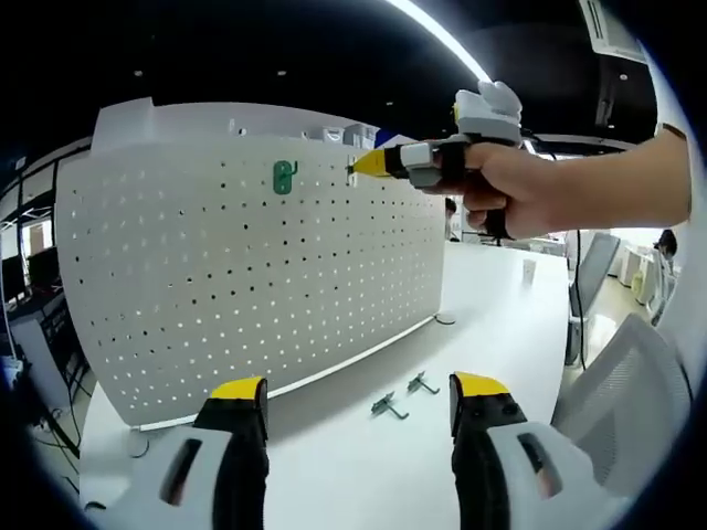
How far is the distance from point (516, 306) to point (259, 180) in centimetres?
73.5

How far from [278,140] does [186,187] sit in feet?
0.426

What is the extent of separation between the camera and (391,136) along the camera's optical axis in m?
3.605

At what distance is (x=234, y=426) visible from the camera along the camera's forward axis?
59 millimetres

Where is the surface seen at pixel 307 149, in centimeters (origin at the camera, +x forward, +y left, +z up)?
(28.4, 6.7, 16.4)

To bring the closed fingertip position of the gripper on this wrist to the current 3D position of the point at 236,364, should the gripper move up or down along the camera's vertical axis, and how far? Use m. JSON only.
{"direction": "down", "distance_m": 0.079}

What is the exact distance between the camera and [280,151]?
260 millimetres

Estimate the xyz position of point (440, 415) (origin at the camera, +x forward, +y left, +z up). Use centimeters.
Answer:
(26.7, -11.7, -20.5)

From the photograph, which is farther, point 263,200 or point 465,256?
point 465,256

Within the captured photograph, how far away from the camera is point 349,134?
261.5 cm

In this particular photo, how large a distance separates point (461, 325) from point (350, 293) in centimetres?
32.3

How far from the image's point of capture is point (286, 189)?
0.277m

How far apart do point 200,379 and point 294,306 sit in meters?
0.174

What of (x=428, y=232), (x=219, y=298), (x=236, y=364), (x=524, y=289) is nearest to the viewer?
(x=219, y=298)

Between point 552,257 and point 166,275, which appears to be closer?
point 166,275

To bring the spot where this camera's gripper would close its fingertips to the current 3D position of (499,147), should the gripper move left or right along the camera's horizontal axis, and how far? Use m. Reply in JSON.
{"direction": "right", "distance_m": 0.123}

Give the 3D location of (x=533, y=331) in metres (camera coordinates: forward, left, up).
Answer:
(0.441, -0.433, -0.152)

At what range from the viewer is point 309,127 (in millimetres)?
2702

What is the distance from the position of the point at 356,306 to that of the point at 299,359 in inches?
5.07

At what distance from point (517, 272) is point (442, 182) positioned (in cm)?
104.1

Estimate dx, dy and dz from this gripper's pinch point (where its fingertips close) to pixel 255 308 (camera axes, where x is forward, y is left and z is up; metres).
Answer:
(0.156, 0.128, 0.000)

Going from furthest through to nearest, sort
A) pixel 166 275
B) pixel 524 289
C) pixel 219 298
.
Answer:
1. pixel 524 289
2. pixel 219 298
3. pixel 166 275

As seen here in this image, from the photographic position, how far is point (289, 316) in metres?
0.314

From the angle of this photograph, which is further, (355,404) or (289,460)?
(355,404)

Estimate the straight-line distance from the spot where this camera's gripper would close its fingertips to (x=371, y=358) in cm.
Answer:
32.2

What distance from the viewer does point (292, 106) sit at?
8.159 feet

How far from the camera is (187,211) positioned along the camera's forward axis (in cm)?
20.4
